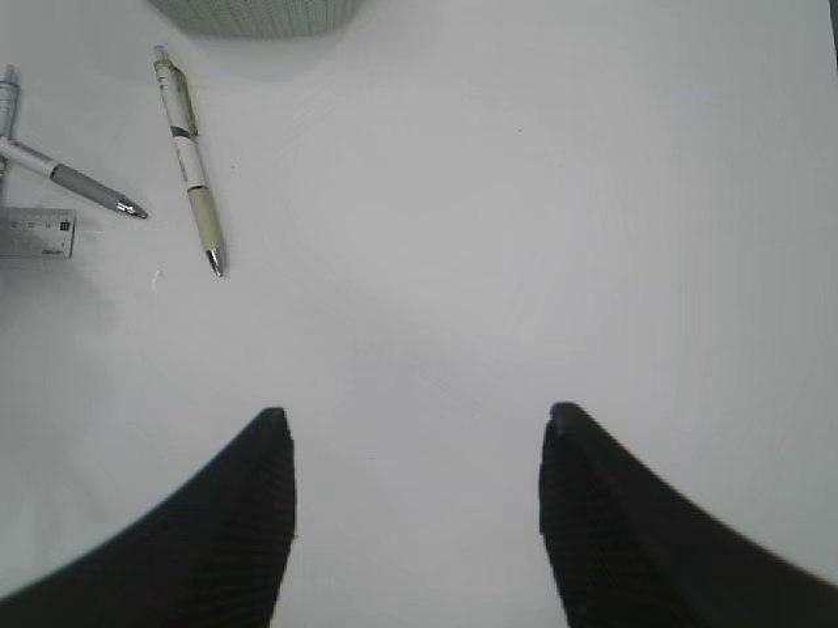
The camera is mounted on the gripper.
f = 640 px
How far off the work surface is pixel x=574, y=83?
Measured up from the work surface, pixel x=574, y=83 is at 0.00 m.
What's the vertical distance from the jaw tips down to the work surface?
The fingertips are 0.28 m off the work surface.
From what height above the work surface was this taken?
The camera is 0.40 m above the work surface.
